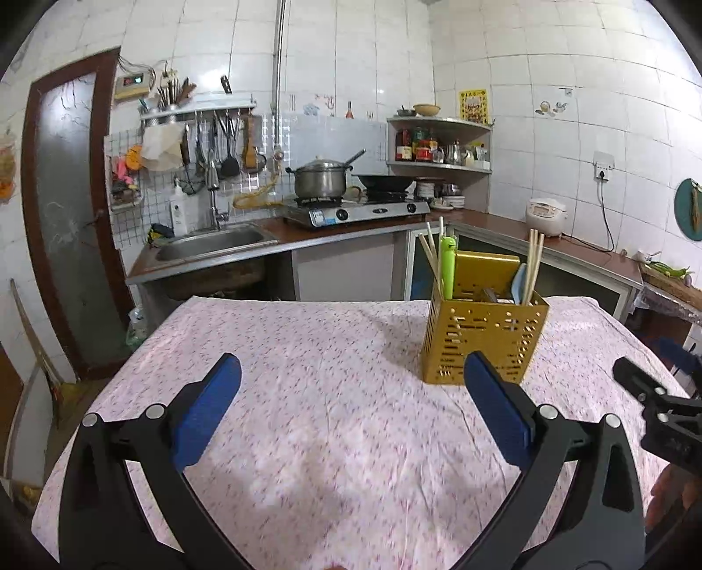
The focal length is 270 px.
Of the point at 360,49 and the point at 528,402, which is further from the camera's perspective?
the point at 360,49

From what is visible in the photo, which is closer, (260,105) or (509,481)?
(509,481)

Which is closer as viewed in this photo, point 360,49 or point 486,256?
point 486,256

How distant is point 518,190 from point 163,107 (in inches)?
83.39

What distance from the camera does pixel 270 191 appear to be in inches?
54.49

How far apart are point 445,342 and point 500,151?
180.3cm

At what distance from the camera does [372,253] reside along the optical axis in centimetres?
127.6

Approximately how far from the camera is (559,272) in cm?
95.2

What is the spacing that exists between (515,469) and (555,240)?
4.359 feet

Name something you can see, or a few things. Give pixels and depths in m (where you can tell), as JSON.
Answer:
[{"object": "pot", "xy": [320, 179], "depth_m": 1.136}, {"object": "pink floral tablecloth", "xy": [315, 373], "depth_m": 0.355}, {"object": "yellow perforated utensil holder", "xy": [484, 337], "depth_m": 0.301}, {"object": "rice cooker", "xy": [546, 217], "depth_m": 1.101}, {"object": "green-handled utensil", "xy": [447, 266], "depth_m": 0.327}, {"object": "sink", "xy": [210, 245]}]

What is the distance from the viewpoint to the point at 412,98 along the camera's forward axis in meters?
1.704

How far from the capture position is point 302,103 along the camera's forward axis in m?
1.300

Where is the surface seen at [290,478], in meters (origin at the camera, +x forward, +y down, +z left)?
(0.210, 0.196, 0.059)

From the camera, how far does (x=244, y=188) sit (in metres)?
1.278

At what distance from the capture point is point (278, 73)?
1126 mm

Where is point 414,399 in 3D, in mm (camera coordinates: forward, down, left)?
(314, 152, -81)

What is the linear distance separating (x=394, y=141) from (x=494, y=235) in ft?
3.315

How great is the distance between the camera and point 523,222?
1.537m
